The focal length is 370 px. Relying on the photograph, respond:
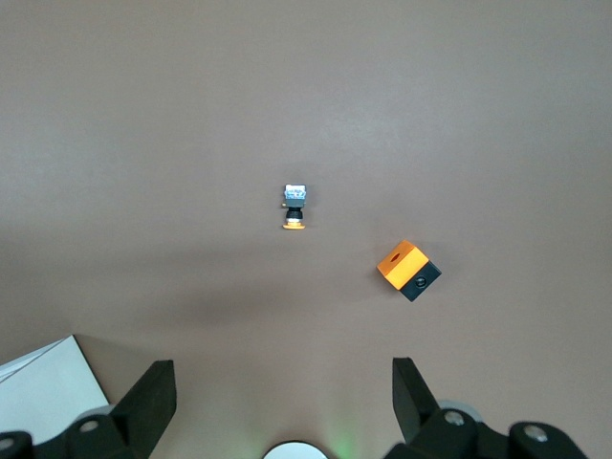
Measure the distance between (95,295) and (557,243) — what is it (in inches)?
33.70

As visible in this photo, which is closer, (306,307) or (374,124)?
(374,124)

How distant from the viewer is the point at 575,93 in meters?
0.631

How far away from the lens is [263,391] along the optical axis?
713 mm

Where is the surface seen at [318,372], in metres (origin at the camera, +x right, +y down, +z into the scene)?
(0.020, 0.271, 0.708)

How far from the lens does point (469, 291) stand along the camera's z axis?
2.248 feet

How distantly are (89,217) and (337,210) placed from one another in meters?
0.443

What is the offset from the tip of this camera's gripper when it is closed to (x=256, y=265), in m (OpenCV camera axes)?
(-0.083, 0.003, 0.511)

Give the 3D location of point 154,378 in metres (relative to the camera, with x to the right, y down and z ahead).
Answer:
(-0.057, 0.054, 0.135)

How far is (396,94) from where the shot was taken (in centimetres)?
63.0

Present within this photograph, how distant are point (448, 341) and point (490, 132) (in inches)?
15.37

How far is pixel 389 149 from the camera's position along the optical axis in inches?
25.37

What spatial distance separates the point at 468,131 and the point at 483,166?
0.068 metres

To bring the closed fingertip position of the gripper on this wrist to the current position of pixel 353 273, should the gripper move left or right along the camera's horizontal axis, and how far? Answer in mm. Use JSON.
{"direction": "right", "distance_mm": 93}

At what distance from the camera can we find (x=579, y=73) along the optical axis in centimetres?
62.6

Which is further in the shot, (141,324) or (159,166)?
(141,324)

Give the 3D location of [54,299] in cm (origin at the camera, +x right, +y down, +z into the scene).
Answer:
(-47.0, 12.8, 68.0)

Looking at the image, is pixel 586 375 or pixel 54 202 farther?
pixel 586 375

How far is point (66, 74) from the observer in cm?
62.0

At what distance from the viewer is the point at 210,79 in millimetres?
624

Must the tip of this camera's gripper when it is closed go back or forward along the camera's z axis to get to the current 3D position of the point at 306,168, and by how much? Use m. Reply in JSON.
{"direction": "forward", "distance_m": 0.485}

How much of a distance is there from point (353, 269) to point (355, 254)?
0.088 feet

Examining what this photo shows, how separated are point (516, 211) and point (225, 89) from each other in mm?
558

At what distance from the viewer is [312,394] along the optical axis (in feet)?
2.345

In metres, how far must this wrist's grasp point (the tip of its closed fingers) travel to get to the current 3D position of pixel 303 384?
0.597
